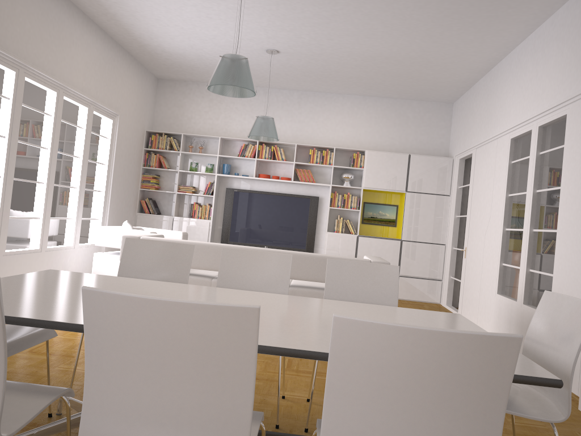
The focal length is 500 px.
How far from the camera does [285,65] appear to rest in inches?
303

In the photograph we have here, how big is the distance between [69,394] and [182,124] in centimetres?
778

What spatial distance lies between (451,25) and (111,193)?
17.4 ft

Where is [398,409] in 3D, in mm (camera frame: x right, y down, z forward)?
(279, 522, 1303)

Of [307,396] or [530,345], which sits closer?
[530,345]

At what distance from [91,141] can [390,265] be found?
5.20 m

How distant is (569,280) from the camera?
4.27 m

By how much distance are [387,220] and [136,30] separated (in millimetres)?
5036

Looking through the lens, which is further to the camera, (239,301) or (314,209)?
(314,209)

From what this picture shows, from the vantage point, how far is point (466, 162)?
828cm

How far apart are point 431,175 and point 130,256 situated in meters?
6.28

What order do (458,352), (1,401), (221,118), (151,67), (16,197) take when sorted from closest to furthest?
(458,352), (1,401), (16,197), (151,67), (221,118)

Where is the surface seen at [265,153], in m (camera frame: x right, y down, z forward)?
(-0.44, -0.94, 8.77)

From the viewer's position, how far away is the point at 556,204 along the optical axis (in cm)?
474

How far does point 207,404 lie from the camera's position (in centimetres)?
135

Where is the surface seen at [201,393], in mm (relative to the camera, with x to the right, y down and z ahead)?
(-237, 495, 1342)

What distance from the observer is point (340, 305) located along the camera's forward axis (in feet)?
8.88

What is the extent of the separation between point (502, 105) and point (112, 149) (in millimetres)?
5515

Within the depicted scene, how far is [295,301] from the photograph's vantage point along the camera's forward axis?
2.71m

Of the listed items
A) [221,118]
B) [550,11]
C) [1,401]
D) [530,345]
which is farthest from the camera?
[221,118]

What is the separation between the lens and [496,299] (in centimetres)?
591

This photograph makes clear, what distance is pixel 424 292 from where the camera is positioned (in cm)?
847

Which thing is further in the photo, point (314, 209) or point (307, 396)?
point (314, 209)
